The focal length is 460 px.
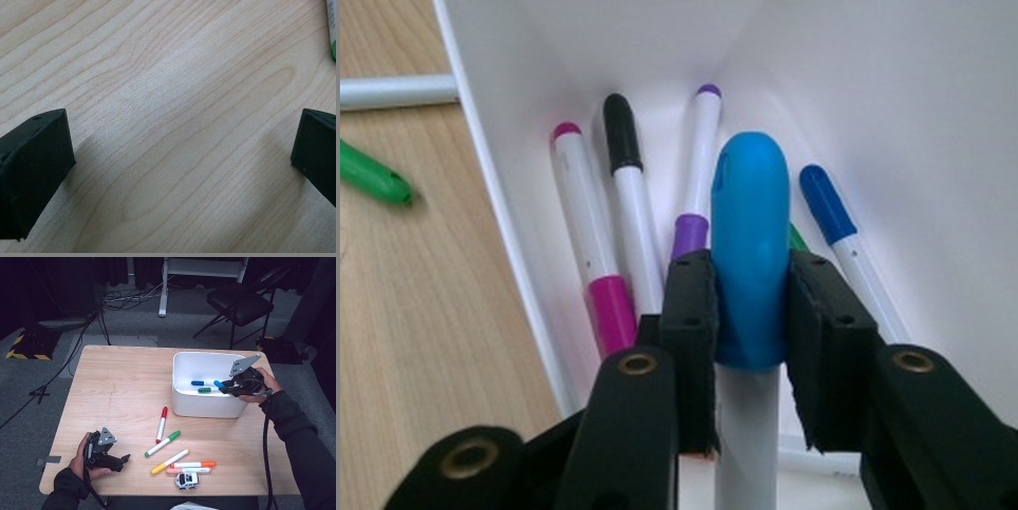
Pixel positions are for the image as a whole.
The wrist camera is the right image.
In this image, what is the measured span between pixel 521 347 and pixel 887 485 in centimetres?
18.9

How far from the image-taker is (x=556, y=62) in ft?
0.71

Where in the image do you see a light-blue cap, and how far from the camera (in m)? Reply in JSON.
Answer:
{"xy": [747, 213], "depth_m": 0.094}

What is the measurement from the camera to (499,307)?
0.23 metres

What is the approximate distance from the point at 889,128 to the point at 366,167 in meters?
0.25

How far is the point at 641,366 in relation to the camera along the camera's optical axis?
0.235ft

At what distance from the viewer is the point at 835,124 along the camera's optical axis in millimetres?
252

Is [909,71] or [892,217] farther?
[892,217]

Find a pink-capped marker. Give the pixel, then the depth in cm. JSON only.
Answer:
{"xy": [595, 256], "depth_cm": 23.0}

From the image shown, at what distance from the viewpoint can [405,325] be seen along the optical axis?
0.716 ft

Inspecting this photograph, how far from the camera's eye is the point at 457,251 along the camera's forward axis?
0.763ft

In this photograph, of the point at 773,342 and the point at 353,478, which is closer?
the point at 773,342

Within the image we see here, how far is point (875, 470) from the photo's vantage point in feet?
0.23

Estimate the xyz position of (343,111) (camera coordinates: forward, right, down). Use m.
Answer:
(0.248, -0.173, -0.074)

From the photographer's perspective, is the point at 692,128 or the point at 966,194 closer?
the point at 966,194

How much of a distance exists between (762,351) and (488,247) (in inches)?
7.19

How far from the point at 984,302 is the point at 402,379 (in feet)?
0.86

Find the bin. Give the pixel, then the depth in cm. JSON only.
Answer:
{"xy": [949, 160], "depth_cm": 19.5}

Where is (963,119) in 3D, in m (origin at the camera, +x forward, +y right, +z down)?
(0.183, 0.119, -0.056)

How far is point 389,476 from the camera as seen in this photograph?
19.8 centimetres
